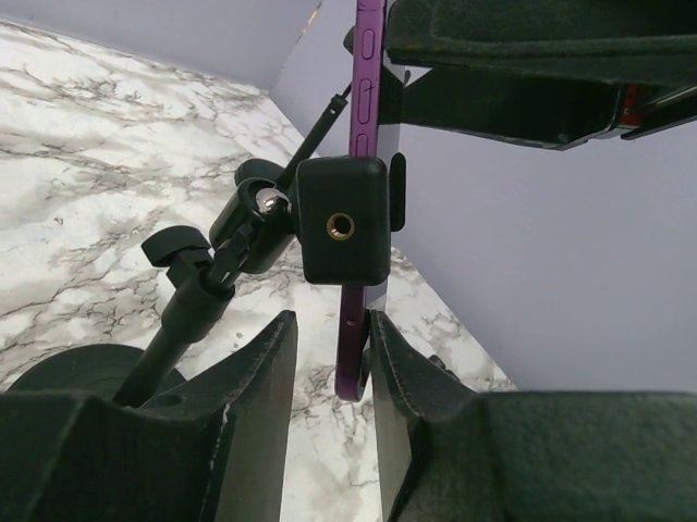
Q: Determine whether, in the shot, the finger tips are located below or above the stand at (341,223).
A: Below.
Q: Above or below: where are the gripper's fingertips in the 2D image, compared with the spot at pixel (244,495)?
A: Above.
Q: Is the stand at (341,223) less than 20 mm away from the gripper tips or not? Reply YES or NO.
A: NO.
